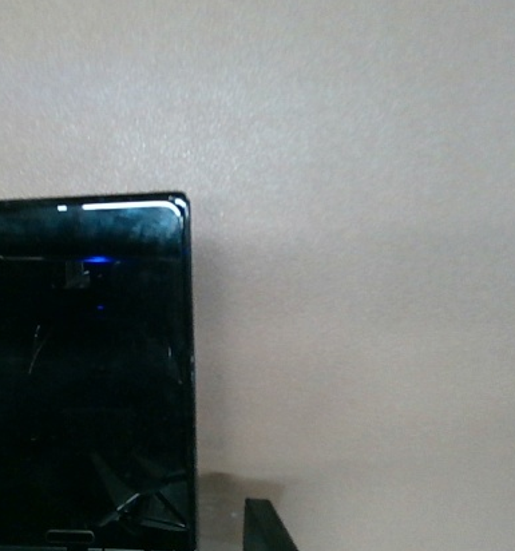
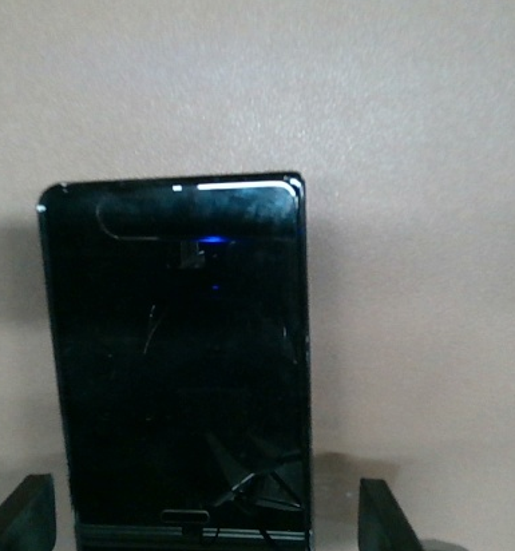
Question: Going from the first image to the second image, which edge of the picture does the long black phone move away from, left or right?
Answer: left

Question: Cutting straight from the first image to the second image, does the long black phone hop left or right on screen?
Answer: right

